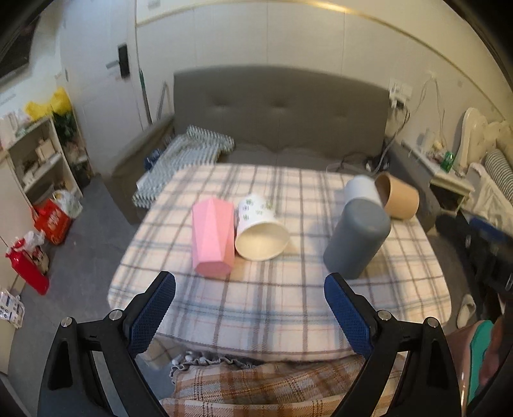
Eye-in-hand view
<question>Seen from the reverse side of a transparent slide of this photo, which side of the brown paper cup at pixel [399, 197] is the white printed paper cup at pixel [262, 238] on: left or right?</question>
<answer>right</answer>
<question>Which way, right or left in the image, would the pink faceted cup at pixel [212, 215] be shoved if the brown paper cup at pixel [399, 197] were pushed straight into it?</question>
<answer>left</answer>
